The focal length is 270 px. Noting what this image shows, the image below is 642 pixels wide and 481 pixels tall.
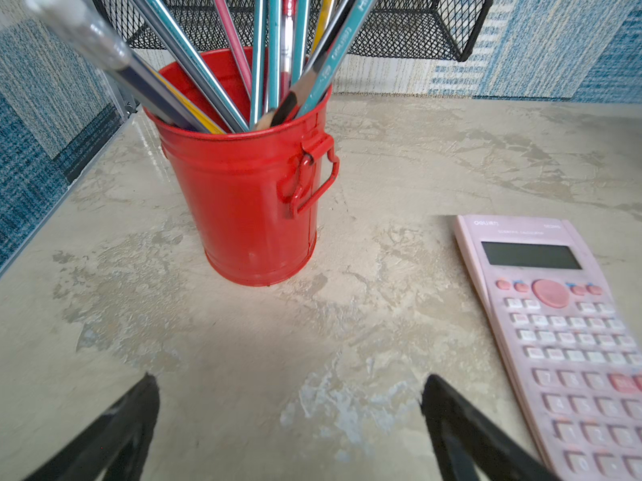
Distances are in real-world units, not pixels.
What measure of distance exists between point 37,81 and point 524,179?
0.512m

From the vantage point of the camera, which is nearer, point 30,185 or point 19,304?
point 19,304

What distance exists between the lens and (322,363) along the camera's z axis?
0.167 m

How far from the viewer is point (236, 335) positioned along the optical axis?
0.560 feet

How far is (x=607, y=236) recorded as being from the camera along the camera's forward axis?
0.808 feet

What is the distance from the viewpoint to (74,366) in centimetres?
15.0

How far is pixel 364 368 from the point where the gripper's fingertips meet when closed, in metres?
0.085

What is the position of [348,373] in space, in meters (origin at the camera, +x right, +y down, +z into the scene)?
(0.015, 0.074, 0.165)

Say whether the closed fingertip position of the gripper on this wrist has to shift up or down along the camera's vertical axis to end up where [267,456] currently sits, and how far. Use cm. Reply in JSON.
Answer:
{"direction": "down", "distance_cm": 5.5}

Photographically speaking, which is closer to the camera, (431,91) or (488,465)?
(488,465)

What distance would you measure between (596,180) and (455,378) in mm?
255

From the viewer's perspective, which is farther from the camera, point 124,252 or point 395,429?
point 124,252

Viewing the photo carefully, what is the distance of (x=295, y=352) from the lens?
0.169 meters

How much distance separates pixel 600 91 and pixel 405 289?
44.3cm

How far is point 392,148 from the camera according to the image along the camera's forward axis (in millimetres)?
303

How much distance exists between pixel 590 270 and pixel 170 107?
269mm

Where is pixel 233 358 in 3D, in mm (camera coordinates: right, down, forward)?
(-54, 68, 163)

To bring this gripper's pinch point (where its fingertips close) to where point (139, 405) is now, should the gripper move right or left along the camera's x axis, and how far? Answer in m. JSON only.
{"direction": "left", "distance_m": 0.046}

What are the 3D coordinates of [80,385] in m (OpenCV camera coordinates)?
(-0.141, 0.080, 0.145)

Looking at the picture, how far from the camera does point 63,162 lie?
0.949 feet

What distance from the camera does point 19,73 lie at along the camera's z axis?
233 millimetres

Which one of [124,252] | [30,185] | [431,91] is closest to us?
[124,252]

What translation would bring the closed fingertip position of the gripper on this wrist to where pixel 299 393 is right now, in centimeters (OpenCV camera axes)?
(-0.1, 3.4, 6.1)

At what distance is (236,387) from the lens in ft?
0.506

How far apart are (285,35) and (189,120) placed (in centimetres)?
7.4

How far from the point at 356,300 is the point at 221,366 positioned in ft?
0.316

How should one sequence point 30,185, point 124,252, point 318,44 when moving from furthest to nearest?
1. point 30,185
2. point 124,252
3. point 318,44
